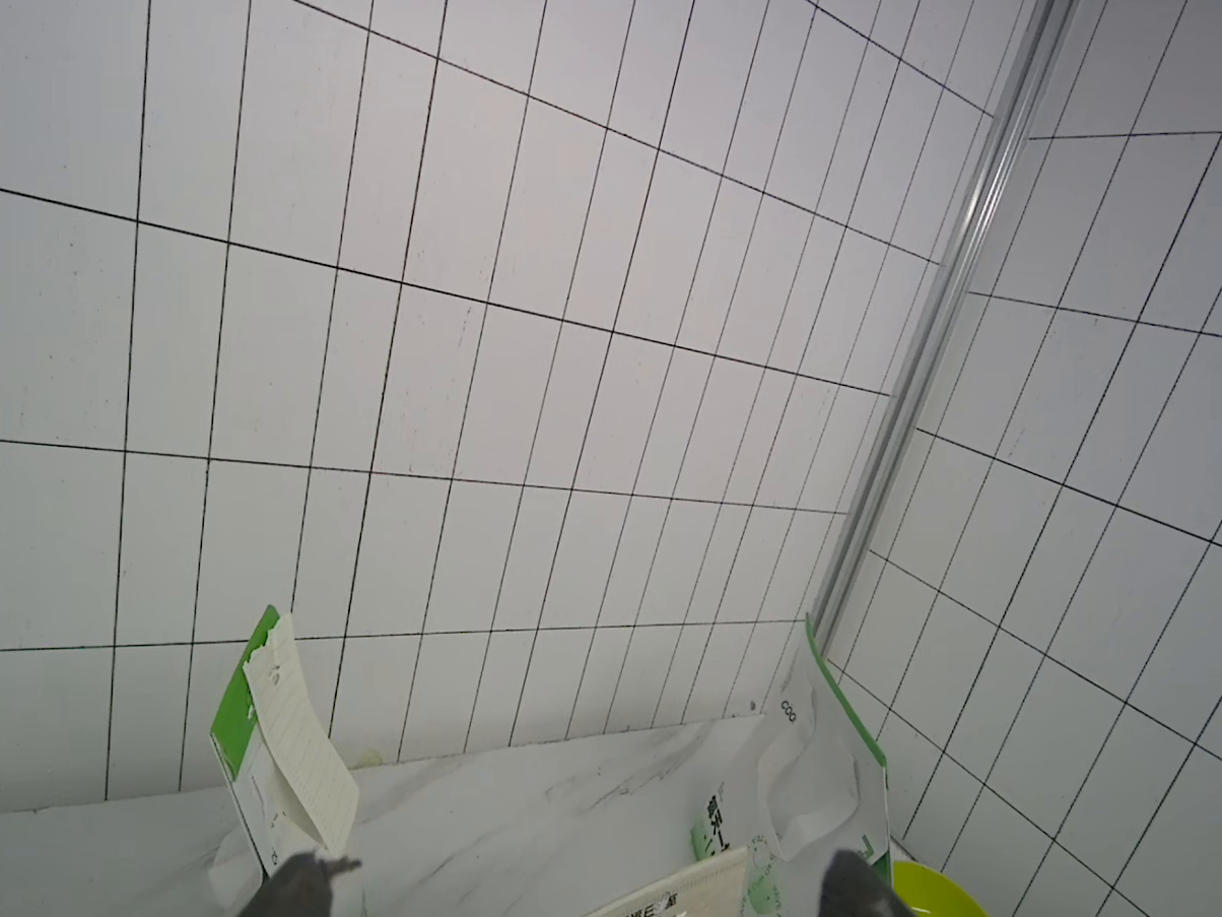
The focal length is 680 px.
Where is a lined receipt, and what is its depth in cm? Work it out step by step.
Location: (312, 768)
Endpoints: (264, 645), (344, 851)
Size in pixels = sqrt((344 - 264)^2 + (851 - 645)^2) = 221 px
Physical size ≈ 12.9 cm
Depth = focal length * physical size / size in pixels = 680 * 12.9 / 221 = 39.7 cm
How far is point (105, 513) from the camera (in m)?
0.527
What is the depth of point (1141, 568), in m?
0.684
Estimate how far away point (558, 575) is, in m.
0.760
